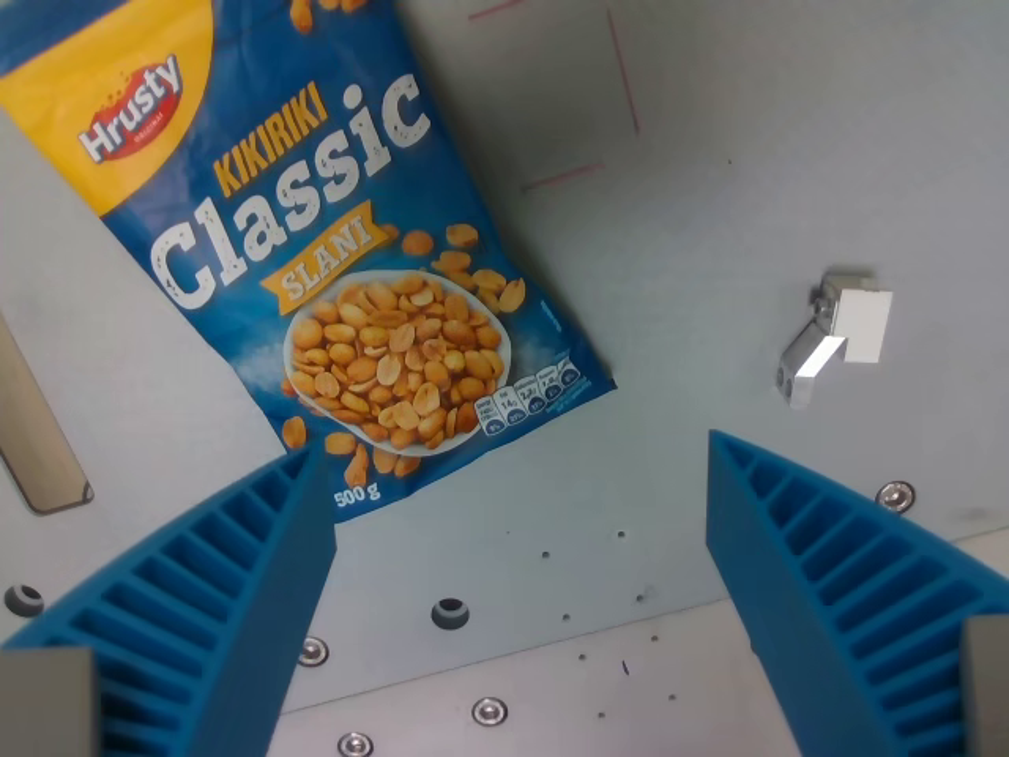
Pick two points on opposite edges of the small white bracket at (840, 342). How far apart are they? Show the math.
Real size ≈ 3.2 cm
Edge pixels: (805, 326), (881, 361)
Size in pixels = sqrt((881 - 805)^2 + (361 - 326)^2) = 84 px
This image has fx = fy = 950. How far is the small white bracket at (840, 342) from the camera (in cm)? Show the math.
Distance = focal length * real size / size in pixels = 950 * 3.2 / 84 = 36.2 cm
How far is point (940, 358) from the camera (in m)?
0.402
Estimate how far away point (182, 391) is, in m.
0.412
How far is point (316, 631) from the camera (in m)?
0.458
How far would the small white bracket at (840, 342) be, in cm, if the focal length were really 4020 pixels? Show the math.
Distance = focal length * real size / size in pixels = 4020 * 3.2 / 84 = 153.1 cm
